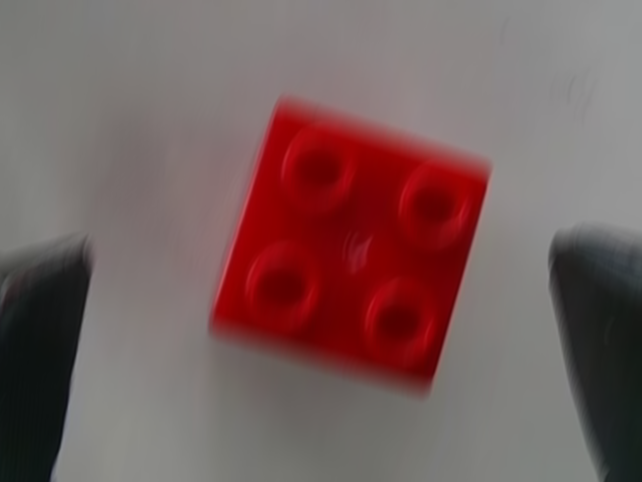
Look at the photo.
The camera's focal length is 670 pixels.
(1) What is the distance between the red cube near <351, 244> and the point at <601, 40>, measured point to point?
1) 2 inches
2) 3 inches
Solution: 2) 3 inches
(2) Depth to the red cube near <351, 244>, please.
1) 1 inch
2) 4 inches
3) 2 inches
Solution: 2) 4 inches
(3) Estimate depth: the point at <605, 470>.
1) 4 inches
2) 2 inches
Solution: 1) 4 inches
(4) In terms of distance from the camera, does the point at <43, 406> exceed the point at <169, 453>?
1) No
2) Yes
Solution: 1) No
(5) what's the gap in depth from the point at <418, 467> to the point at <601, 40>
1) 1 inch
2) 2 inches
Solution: 1) 1 inch
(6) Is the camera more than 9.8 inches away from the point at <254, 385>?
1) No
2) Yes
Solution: 1) No
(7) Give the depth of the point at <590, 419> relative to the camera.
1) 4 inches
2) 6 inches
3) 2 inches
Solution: 1) 4 inches
